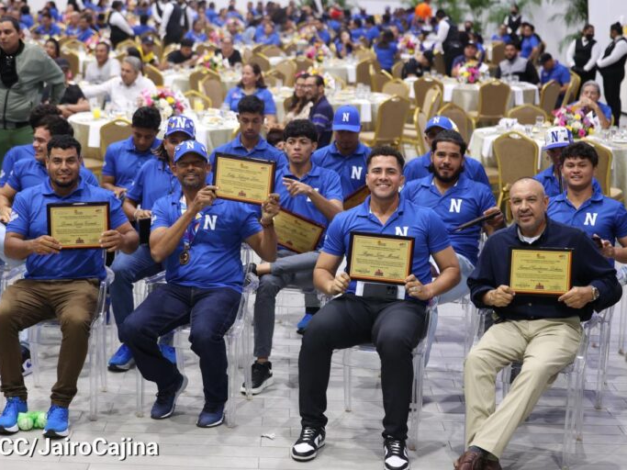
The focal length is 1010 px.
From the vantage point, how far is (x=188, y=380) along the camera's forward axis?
5358 millimetres

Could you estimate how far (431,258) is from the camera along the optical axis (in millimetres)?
5184

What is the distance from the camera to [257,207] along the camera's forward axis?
5.18m

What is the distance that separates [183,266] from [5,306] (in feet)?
2.77

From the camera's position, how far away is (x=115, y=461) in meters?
4.37

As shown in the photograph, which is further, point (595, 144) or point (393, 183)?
point (595, 144)

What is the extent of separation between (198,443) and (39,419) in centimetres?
74

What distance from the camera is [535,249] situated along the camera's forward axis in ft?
14.3

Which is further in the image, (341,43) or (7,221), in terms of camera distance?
(341,43)

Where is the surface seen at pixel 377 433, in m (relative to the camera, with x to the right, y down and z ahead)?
(0.30, 0.94, 4.77)

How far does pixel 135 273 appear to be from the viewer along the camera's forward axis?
544cm

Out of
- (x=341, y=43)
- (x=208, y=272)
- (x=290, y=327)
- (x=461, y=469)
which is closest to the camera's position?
(x=461, y=469)

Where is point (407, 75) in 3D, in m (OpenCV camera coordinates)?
(1.30, -2.21, 13.99)

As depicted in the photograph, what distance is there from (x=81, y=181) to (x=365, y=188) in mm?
1948

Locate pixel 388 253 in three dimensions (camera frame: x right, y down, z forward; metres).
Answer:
(0.33, 0.08, 4.46)

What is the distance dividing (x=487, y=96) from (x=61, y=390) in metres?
7.75

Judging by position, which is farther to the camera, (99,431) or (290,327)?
(290,327)

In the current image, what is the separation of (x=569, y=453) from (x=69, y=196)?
2.64 meters

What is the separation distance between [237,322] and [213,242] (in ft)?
1.39

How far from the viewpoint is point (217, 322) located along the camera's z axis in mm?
4667

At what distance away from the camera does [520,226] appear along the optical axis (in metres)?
4.57

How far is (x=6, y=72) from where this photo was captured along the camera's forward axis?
7.36m

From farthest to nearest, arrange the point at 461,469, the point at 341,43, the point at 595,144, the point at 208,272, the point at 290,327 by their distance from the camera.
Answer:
the point at 341,43 > the point at 595,144 > the point at 290,327 > the point at 208,272 > the point at 461,469
